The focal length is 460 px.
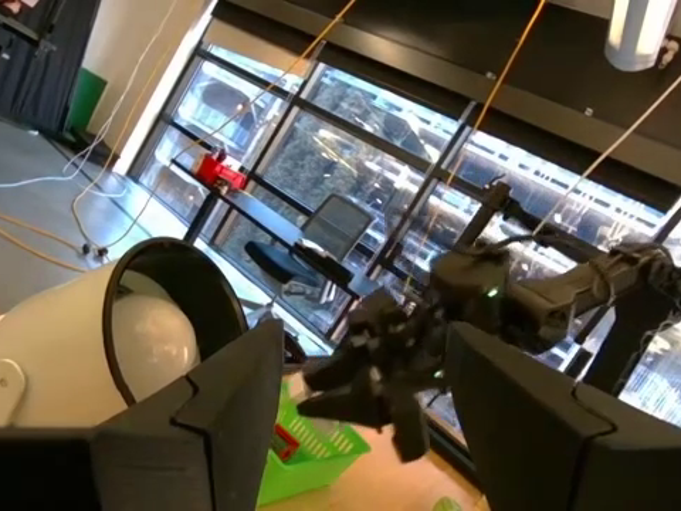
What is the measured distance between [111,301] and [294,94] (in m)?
4.293

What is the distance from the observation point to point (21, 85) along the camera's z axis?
13.359ft

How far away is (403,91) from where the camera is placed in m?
3.756

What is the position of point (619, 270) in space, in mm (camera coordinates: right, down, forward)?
(311, 17, 524)

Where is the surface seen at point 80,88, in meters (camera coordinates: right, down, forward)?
(-2.755, -1.765, 4.723)

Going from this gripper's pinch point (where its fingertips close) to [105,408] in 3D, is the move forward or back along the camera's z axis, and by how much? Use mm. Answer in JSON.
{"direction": "forward", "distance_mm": 85}

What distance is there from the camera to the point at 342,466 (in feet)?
1.520

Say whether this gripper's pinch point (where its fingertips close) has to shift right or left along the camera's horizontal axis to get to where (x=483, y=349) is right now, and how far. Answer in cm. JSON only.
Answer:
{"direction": "right", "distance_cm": 2.2}

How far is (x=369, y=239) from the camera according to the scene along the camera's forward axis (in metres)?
3.759

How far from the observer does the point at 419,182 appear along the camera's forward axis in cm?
364.4

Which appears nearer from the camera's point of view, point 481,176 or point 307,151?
point 481,176

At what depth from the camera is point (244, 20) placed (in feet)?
14.824

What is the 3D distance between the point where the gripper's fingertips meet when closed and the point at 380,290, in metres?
0.344

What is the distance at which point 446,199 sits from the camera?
3.528 m

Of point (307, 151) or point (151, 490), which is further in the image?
point (307, 151)

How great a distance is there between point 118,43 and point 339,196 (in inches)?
121.85

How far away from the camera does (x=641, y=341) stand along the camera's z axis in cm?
60.5

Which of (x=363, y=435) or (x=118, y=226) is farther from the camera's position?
(x=118, y=226)

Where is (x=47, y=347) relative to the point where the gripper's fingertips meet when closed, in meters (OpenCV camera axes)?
(-0.141, 0.022, 0.095)

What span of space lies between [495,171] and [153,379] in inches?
135.68

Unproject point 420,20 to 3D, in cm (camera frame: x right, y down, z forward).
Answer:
(61.7, -181.6, 358.1)

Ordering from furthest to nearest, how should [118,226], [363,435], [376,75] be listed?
[376,75]
[118,226]
[363,435]

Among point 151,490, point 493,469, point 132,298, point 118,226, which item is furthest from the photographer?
point 118,226

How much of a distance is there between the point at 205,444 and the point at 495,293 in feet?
1.235

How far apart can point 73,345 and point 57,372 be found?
1.5 cm

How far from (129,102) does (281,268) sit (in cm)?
301.3

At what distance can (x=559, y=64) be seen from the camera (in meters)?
3.092
